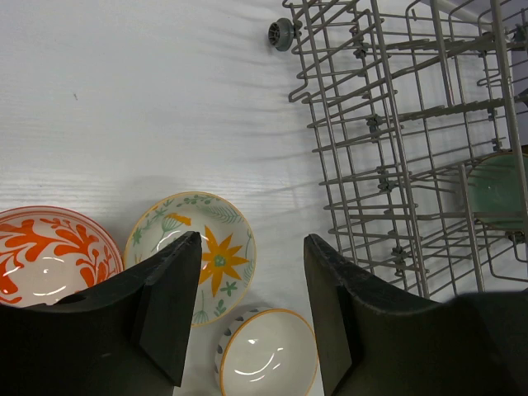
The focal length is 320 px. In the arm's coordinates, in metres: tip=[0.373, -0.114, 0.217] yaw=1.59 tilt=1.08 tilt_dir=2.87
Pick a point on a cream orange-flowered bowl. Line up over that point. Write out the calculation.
Cream orange-flowered bowl: at (58, 253)
Where the gripper would land: (167, 239)
Gap right in the picture: about -0.092 m
Gap up in the picture: about -0.011 m
Picture right, in the arm's axes = (cos(yaw), sin(yaw)) = (cos(1.59), sin(1.59)) = (-0.019, 1.000)
Picture up, in the arm's axes = (-sin(yaw), cos(yaw)) = (-1.000, -0.019)
Move = gap right * picture right + gap up * picture up = -0.092 * (-0.019, 1.000) + (-0.011) * (-1.000, -0.019) = (0.013, -0.092) m
Goal = tip + move = (0.373, -0.114) + (0.013, -0.092) = (0.386, -0.206) m
Length of the move = sqrt(0.013^2 + (-0.092)^2) = 0.093 m
Already lined up (within 0.02 m)? 0.093 >= 0.02, so no
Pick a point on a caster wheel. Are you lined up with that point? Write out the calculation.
Caster wheel: at (281, 33)
Where the gripper would land: (167, 239)
Gap right in the picture: about 0.111 m
Gap up in the picture: about 0.232 m
Picture right, in the arm's axes = (cos(yaw), sin(yaw)) = (cos(1.59), sin(1.59)) = (-0.019, 1.000)
Picture up, in the arm's axes = (-sin(yaw), cos(yaw)) = (-1.000, -0.019)
Move = gap right * picture right + gap up * picture up = 0.111 * (-0.019, 1.000) + 0.232 * (-1.000, -0.019) = (-0.234, 0.107) m
Goal = tip + move = (0.373, -0.114) + (-0.234, 0.107) = (0.139, -0.007) m
Length of the move = sqrt((-0.234)^2 + 0.107^2) = 0.257 m
Lined up (within 0.02 m)? 0.257 >= 0.02, so no
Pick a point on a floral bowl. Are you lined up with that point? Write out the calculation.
Floral bowl: at (206, 214)
Where the gripper would land: (167, 239)
Gap right in the picture: about 0.032 m
Gap up in the picture: about 0.025 m
Picture right, in the arm's axes = (cos(yaw), sin(yaw)) = (cos(1.59), sin(1.59)) = (-0.019, 1.000)
Picture up, in the arm's axes = (-sin(yaw), cos(yaw)) = (-1.000, -0.019)
Move = gap right * picture right + gap up * picture up = 0.032 * (-0.019, 1.000) + 0.025 * (-1.000, -0.019) = (-0.026, 0.032) m
Goal = tip + move = (0.373, -0.114) + (-0.026, 0.032) = (0.347, -0.082) m
Length of the move = sqrt((-0.026)^2 + 0.032^2) = 0.041 m
Lined up (within 0.02 m)? 0.041 >= 0.02, so no
